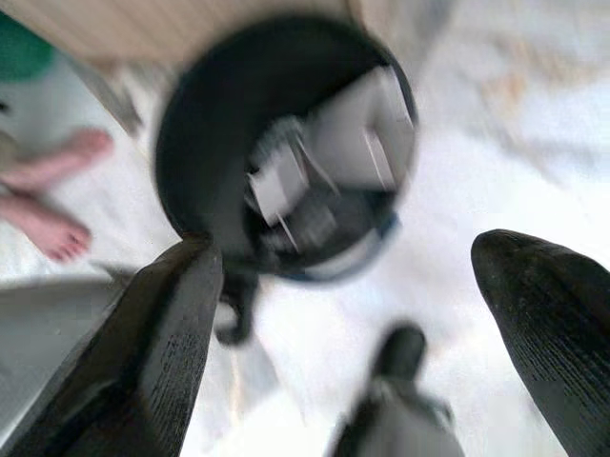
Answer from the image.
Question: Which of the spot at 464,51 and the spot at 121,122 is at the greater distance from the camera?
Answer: spot at 121,122

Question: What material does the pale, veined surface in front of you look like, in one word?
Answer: Marble

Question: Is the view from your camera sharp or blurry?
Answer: The view is blurry across most of the scene.

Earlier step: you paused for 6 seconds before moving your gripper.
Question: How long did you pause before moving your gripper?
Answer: 6 seconds

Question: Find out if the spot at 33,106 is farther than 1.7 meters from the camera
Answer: No.

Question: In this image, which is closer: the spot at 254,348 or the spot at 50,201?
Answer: spot at 254,348

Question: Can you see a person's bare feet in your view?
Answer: Yes, bare feet are visible at the left side of the view.

